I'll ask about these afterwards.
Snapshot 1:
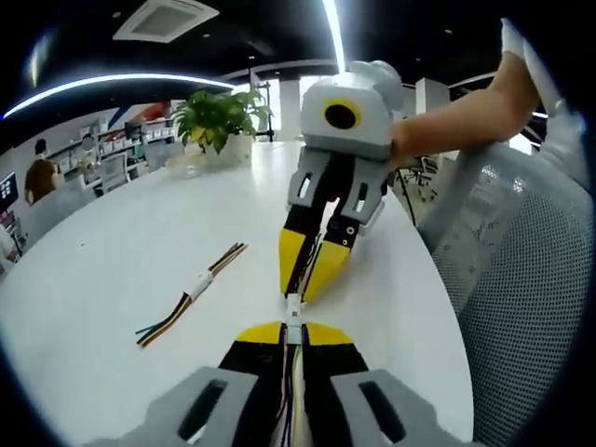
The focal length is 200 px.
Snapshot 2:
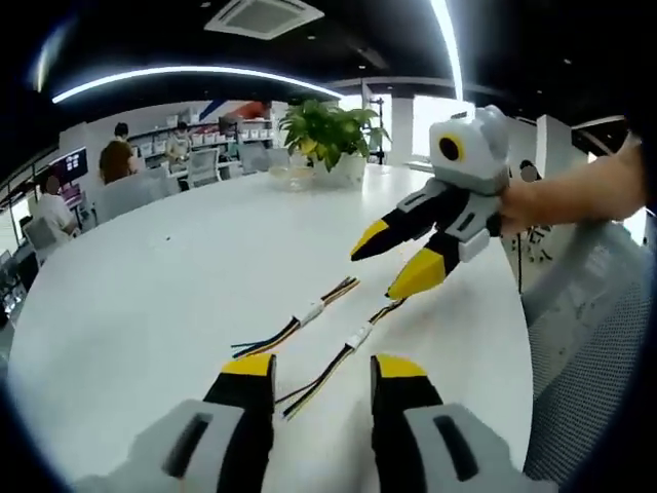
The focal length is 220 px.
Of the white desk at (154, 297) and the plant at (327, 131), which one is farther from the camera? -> It's the plant.
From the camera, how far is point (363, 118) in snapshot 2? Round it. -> Estimated at 60 cm.
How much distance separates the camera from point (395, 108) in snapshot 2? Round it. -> Its depth is about 455 cm.
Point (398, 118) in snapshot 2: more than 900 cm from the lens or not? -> Nope
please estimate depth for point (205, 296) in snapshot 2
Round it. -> That's 22 cm.
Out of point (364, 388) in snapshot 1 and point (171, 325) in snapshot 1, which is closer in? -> The closer one is point (364, 388) in snapshot 1.
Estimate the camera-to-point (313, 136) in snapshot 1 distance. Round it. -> 15 cm from the camera.
